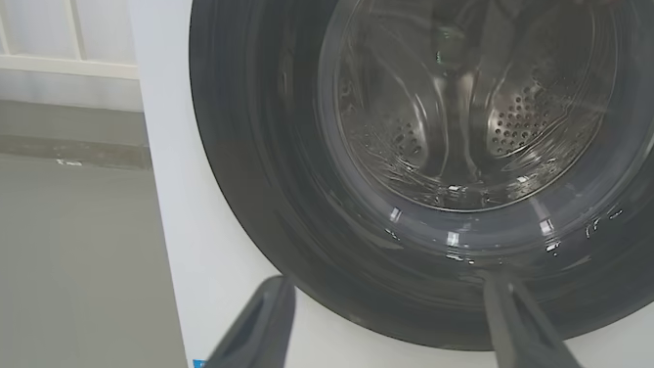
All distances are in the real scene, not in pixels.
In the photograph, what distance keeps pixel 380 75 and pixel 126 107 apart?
110.0 centimetres

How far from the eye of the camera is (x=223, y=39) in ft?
1.224

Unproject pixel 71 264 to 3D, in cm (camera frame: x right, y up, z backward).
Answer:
(-47.6, -15.3, -97.4)

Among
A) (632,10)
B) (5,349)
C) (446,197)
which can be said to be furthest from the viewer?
(5,349)

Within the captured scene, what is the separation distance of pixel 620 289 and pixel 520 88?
0.209 m

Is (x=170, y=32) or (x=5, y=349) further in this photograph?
(x=5, y=349)

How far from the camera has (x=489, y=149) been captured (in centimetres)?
45.0

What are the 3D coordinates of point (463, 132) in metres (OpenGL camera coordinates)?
(0.128, 0.049, -0.445)

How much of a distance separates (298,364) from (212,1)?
1.276 feet

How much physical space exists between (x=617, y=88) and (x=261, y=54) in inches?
11.70

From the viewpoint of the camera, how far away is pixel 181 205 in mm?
475

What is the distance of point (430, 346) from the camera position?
0.527 metres

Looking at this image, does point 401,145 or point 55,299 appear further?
point 55,299

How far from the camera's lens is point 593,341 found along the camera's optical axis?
50.0cm

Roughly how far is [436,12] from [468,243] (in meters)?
0.221

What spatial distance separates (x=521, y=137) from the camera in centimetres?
43.9

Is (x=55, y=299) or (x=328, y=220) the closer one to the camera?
(x=328, y=220)

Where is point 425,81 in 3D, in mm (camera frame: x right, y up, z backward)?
(87, 91, -427)

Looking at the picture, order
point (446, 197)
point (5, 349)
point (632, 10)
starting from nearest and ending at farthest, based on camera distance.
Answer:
point (632, 10)
point (446, 197)
point (5, 349)

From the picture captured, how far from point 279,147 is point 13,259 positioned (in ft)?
2.649

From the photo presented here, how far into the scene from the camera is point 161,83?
0.424 metres

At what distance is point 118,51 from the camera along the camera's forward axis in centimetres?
123.6

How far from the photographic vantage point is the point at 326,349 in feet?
1.778
